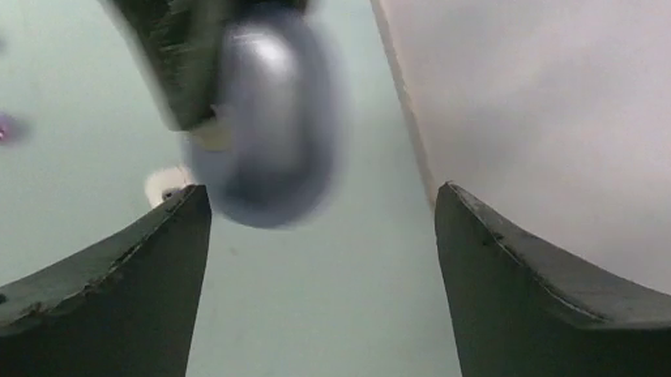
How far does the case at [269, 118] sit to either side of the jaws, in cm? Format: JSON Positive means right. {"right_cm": -1.3}
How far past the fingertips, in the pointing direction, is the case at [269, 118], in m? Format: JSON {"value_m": 0.009}
